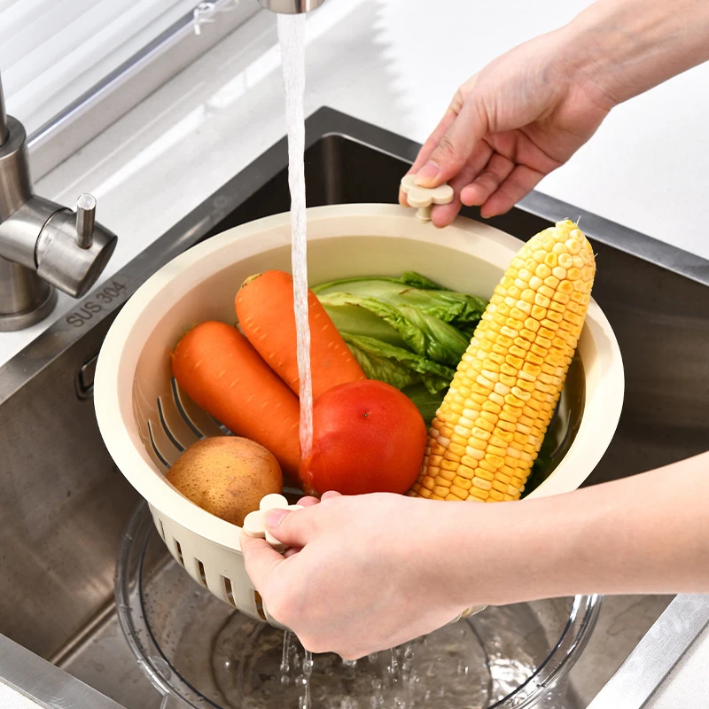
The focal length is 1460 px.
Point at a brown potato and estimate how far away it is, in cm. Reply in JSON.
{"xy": [226, 476], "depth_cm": 70.6}
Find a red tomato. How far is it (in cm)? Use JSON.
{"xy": [364, 440], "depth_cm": 69.5}
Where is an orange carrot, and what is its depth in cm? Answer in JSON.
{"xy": [239, 390], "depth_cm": 76.4}
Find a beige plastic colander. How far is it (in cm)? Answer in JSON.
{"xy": [212, 293], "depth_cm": 78.6}
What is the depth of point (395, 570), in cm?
58.9
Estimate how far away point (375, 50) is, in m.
1.00
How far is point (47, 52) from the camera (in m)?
0.90
